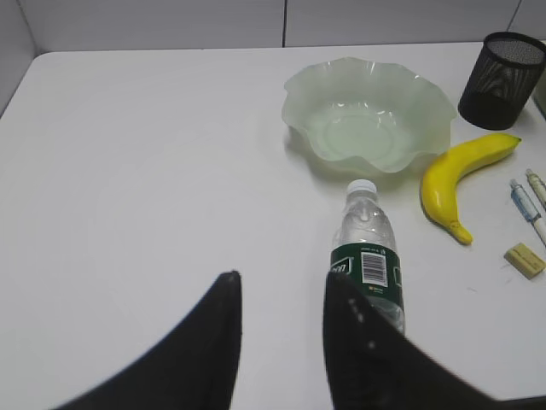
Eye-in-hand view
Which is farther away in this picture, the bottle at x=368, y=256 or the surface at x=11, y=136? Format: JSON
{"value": "surface at x=11, y=136"}
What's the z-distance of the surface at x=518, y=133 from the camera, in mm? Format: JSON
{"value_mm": 563}
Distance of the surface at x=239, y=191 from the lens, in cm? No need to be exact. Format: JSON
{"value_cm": 47}
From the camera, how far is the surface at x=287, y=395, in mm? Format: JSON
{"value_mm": 328}
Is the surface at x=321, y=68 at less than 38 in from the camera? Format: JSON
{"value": true}
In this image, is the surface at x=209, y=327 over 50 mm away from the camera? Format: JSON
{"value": true}
